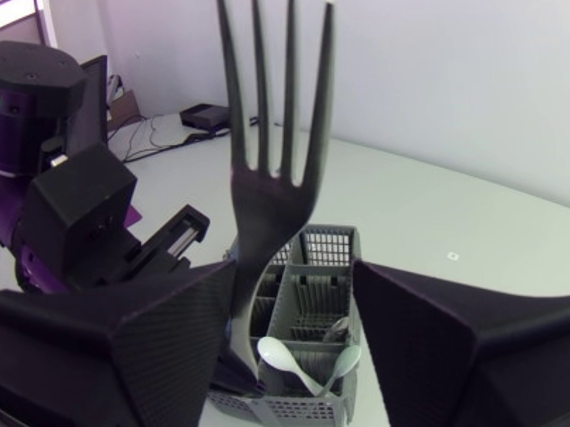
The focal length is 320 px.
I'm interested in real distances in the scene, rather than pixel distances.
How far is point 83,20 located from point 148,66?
1157 millimetres

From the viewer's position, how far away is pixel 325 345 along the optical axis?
0.851ft

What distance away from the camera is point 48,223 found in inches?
4.00

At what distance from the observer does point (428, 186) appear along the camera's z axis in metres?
0.625

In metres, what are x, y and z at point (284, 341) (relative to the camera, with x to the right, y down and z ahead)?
(-0.001, 0.118, 0.277)

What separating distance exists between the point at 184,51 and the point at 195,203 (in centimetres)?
92.3

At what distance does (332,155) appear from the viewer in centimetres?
80.2

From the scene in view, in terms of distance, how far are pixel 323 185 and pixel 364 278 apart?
1.988 feet

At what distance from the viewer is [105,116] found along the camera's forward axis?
846 mm

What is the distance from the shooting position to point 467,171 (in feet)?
2.128

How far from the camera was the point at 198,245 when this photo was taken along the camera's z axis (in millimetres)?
590

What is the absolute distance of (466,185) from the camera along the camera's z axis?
604 mm

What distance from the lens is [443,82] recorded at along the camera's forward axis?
58.3 cm

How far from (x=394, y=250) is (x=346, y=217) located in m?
0.121

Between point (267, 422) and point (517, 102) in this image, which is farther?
point (517, 102)

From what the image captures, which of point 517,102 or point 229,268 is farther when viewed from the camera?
point 517,102

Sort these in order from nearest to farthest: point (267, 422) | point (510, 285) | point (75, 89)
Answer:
point (75, 89), point (267, 422), point (510, 285)

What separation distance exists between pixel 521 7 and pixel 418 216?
0.456 m

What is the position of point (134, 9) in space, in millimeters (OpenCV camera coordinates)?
(-894, -1156, 1432)

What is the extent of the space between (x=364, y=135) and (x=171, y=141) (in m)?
0.677

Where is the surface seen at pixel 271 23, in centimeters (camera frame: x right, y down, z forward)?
(-4.5, -56.3, 83.3)

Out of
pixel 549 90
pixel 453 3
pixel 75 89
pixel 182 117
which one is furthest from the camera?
pixel 182 117

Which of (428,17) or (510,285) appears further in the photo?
(428,17)
